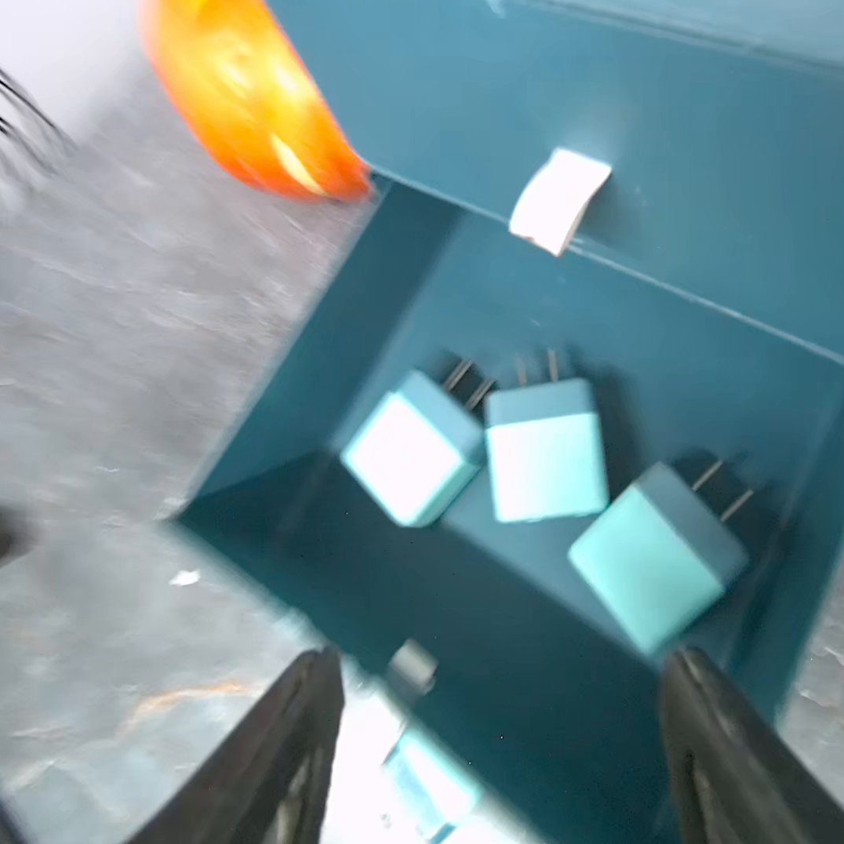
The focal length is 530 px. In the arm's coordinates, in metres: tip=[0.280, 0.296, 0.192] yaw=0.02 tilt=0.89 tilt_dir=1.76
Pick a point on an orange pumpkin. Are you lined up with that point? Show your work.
Orange pumpkin: pixel (241, 86)
Where the gripper would land if lowered vertically: (565, 647)
Offset right in the picture ≈ -0.162 m
Offset up in the picture ≈ 0.257 m
Picture right, in the arm's axes = (cos(yaw), sin(yaw)) = (cos(0.02), sin(0.02)) = (1.000, 0.020)
Picture up, in the arm's axes = (-sin(yaw), cos(yaw)) = (-0.020, 1.000)
Move = offset right × picture right + offset up × picture up = -0.162 × (1.000, 0.020) + 0.257 × (-0.020, 1.000) = (-0.167, 0.254) m
Goal = tip + move = (0.280, 0.296) + (-0.167, 0.254) = (0.113, 0.550) m
Length of the move = √((-0.167)² + 0.254²) = 0.304 m
Lined up (within 0.02 m)? 0.304 ≥ 0.02, so no
